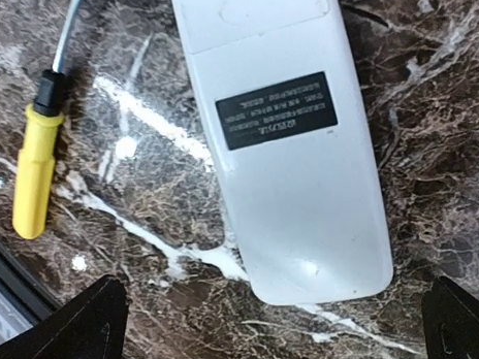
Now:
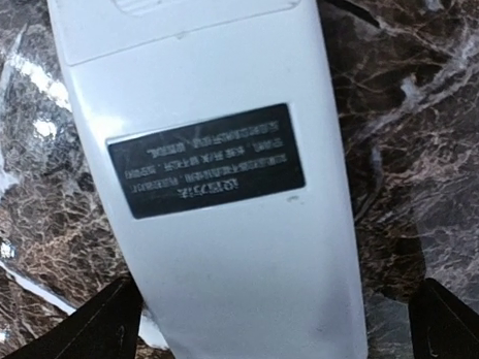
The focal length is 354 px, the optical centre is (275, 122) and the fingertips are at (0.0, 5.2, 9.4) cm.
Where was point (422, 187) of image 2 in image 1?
[430, 139]
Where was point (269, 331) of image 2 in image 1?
[317, 239]
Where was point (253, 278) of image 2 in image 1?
[305, 191]
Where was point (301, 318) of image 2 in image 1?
[340, 228]
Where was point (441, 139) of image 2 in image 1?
[440, 103]
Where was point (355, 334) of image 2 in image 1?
[381, 249]
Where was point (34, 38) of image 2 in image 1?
[159, 42]
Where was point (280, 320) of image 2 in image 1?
[324, 229]
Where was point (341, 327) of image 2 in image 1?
[369, 240]
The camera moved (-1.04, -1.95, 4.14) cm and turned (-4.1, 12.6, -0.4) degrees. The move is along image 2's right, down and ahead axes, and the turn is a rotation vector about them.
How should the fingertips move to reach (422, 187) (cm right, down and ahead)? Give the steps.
Same point in image 1: (430, 139)
Lens distortion: large, but it mostly cancels out here
Without the rotation = (430, 139) rotated by (4.1, -12.6, 0.4) degrees = (344, 114)
Shift in x = 344 - 422 = -78 px
Pixels from centre = 344 - 275 = 69 px
Depth = (focal length * move right - pixels from centre * move ahead) / shift = (354 * (-1.04) - 69 * 4.14) / (-78) = (-368.16 - 285.66) / (-78) = -653.82 / (-78) = 8.4 cm
Right of the camera: about 3.8 cm
Down from the camera: about 1.6 cm
Offset = (right, down, depth) - fingertips = (3.8, 1.6, 8.4) - (0.0, 5.2, 9.4) = (3.8, -3.6, -1.0) cm
Between the fingers? no
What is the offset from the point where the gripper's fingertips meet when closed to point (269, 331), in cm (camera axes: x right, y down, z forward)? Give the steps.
Same point in image 1: (317, 239)
Lens distortion: too large to triangulate
Depth by eye: about 7.6 cm
Right of the camera: about -0.1 cm
Down from the camera: about 5.1 cm
Offset = (right, down, depth) - fingertips = (-0.1, 5.1, 7.6) - (0.0, 5.2, 9.4) = (-0.1, -0.1, -1.8) cm
Between the fingers? yes
